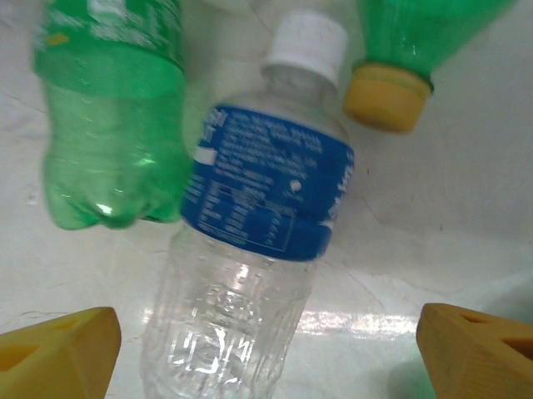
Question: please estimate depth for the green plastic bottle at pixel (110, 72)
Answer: Maybe 12.3 cm.

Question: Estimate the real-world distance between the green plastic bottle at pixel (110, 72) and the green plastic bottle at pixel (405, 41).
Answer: Somewhere around 11.1 cm.

